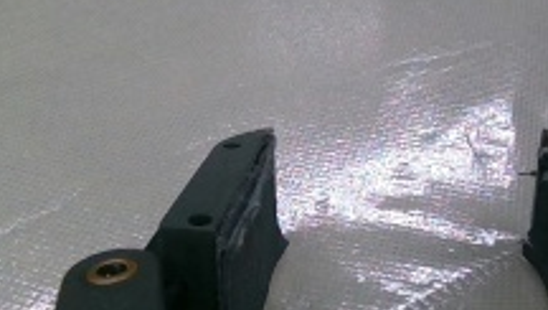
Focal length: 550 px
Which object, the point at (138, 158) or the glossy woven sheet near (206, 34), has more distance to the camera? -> The glossy woven sheet near (206, 34).
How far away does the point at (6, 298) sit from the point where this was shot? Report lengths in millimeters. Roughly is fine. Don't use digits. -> One hundred twenty-one millimetres.
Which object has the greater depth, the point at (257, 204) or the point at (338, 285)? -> The point at (338, 285).
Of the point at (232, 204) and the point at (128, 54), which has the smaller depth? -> The point at (232, 204).
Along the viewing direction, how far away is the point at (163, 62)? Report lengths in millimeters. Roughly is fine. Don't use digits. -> One hundred ninety-five millimetres.
